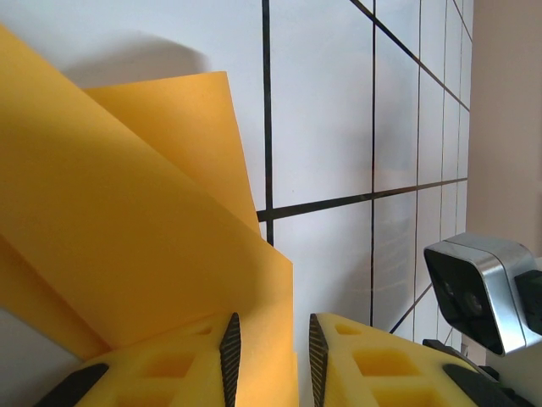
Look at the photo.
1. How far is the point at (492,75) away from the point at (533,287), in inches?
21.1 in
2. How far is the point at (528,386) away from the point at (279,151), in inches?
6.1 in
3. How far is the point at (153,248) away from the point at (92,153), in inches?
1.0 in
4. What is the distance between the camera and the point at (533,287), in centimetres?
11.9 cm
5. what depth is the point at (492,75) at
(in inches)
20.7 in
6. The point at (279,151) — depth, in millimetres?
122 mm
